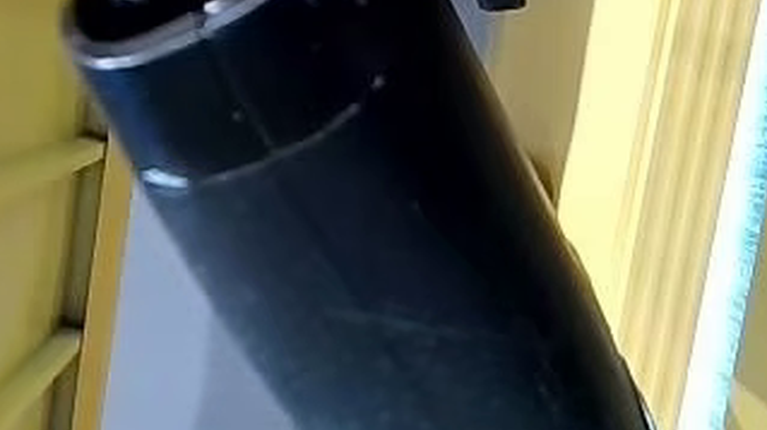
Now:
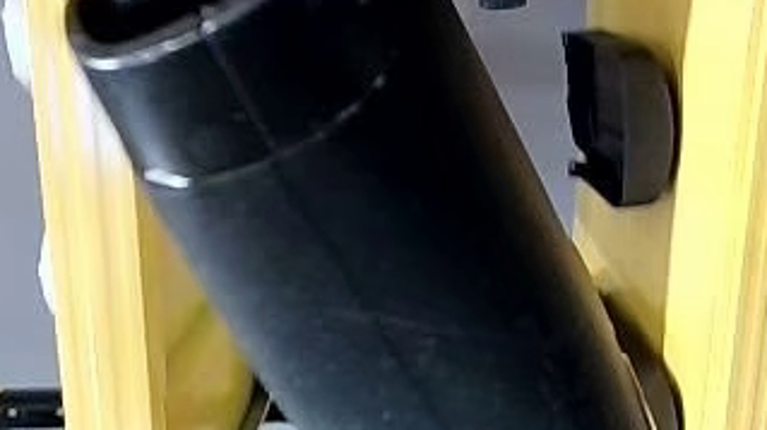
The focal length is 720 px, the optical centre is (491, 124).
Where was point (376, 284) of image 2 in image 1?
on the gripper
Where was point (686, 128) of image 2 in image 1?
hidden
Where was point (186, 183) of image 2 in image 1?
on the gripper
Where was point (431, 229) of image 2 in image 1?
on the gripper
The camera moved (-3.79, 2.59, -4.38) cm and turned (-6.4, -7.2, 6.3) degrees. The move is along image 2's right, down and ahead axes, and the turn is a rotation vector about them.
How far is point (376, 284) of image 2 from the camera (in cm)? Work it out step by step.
Same point in image 1: it moves with the camera, so can't triangulate
Estimated depth ~ 6.5 cm
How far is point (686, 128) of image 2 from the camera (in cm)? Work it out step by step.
Same point in image 1: hidden, so can't triangulate
Estimated depth ~ 52.5 cm
